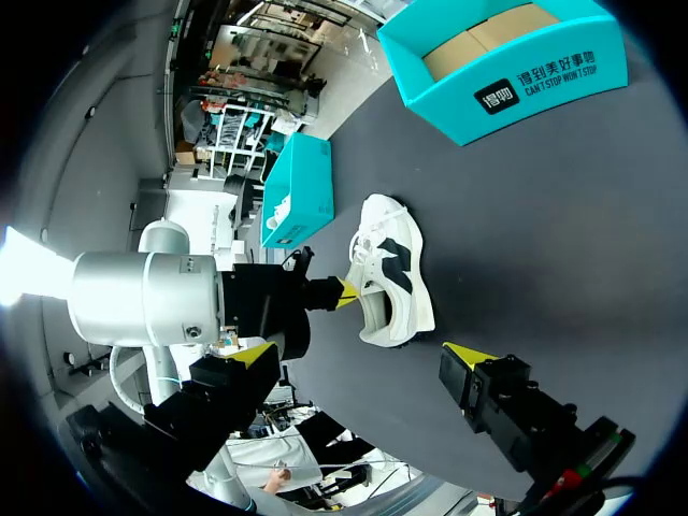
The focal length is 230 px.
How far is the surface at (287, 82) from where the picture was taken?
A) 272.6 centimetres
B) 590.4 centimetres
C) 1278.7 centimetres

A

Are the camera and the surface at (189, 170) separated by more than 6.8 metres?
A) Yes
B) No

B

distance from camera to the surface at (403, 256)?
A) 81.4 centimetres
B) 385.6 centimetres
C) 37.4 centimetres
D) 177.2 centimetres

C

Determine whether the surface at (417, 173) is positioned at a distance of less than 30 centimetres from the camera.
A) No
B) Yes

A

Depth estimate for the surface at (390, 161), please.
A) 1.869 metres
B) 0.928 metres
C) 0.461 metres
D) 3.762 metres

C

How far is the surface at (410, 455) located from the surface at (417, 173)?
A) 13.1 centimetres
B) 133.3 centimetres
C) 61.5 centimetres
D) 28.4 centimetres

C

